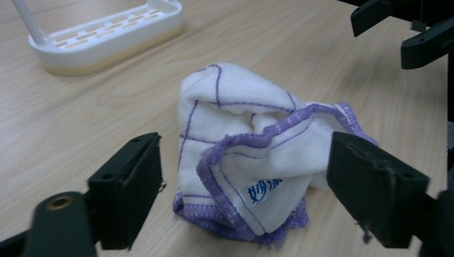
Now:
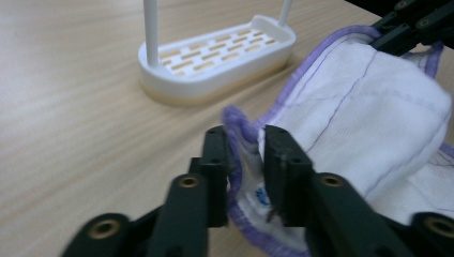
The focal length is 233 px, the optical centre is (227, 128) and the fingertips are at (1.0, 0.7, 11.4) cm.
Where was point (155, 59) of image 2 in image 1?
[40, 37]
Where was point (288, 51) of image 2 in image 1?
[179, 20]
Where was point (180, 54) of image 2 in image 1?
[76, 36]
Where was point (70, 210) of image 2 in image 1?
out of view
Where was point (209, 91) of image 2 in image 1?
[98, 59]
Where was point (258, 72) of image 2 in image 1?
[151, 39]
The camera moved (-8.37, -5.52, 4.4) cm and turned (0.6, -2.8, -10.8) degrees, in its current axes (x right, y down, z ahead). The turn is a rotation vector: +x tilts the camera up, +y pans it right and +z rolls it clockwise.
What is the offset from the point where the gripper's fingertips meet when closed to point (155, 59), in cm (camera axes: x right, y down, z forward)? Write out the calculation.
In image 1: (40, 37)
Lens distortion: small
Corrected for the turn = (40, 37) rotated by (-0.6, 2.8, 10.8) degrees = (78, 12)
Parallax in x = 78 - 155 = -77 px
Pixels from centre = 78 - 227 = -149 px
Depth = (focal length · move right - pixels from centre · move ahead) / parallax = (233 · (-8.37) - (-149) · 4.4) / (-77) = (-1950.21 - (-655.6)) / (-77) = -1294.61 / (-77) = 16.8 cm
Right of the camera = (x - centre x) · depth / focal length = (155 - 227) · 16.8 / 233 = -5.2 cm
Down from the camera = (y - centre y) · depth / focal length = (59 - 128) · 16.8 / 233 = -5.0 cm
From the fingertips = (right, down, depth) - fingertips = (-5.2, -5.0, 16.8) - (1.0, 0.7, 11.4) = (-6.2, -5.7, 5.4) cm
Between the fingers? no
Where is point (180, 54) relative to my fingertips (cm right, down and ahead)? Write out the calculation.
In image 1: (76, 36)
Lens distortion: small
Corrected for the turn = (76, 36) rotated by (-0.6, 2.8, 10.8) degrees = (111, 17)
Parallax in x = 111 - 180 = -69 px
Pixels from centre = 111 - 227 = -116 px
Depth = (focal length · move right - pixels from centre · move ahead) / parallax = (233 · (-8.37) - (-116) · 4.4) / (-69) = (-1950.21 - (-510.4)) / (-69) = -1439.81 / (-69) = 20.9 cm
Right of the camera = (x - centre x) · depth / focal length = (180 - 227) · 20.9 / 233 = -4.2 cm
Down from the camera = (y - centre y) · depth / focal length = (54 - 128) · 20.9 / 233 = -6.6 cm
From the fingertips = (right, down, depth) - fingertips = (-4.2, -6.6, 20.9) - (1.0, 0.7, 11.4) = (-5.2, -7.3, 9.5) cm
Between the fingers? no
